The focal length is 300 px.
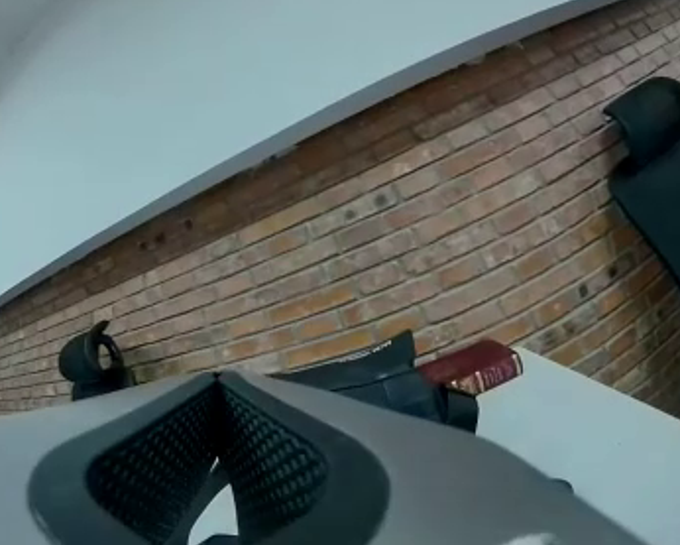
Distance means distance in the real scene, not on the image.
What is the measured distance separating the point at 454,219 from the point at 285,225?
42.1 cm

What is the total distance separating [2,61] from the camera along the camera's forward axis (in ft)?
2.41

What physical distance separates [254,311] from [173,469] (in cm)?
71.9

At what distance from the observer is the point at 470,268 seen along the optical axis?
2.414 feet

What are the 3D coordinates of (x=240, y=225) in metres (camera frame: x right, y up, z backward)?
(-0.269, 0.129, -0.782)

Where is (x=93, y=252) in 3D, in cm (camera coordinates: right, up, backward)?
(-87.8, 4.7, -82.3)

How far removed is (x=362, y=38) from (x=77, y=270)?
1229mm

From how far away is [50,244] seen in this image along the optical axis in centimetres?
69.0

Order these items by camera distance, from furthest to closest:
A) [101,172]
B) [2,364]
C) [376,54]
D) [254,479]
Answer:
[2,364] > [101,172] > [376,54] > [254,479]

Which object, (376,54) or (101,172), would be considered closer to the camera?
(376,54)

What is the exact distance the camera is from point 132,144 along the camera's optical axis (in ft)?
2.17

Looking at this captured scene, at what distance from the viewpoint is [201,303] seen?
2.578 ft

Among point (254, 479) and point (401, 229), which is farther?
point (401, 229)

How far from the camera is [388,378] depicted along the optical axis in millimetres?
395

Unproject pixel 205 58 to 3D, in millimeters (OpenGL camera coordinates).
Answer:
(-340, 612, -646)

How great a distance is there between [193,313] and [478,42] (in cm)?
105.1

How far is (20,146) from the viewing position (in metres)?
0.71

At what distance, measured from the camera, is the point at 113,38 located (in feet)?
2.21

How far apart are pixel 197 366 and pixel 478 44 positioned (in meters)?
1.14

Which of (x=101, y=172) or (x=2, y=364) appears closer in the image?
(x=101, y=172)

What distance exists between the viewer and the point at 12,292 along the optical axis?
2.424ft

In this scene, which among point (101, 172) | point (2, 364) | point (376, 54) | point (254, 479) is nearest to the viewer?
point (254, 479)

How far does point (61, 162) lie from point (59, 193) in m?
0.13
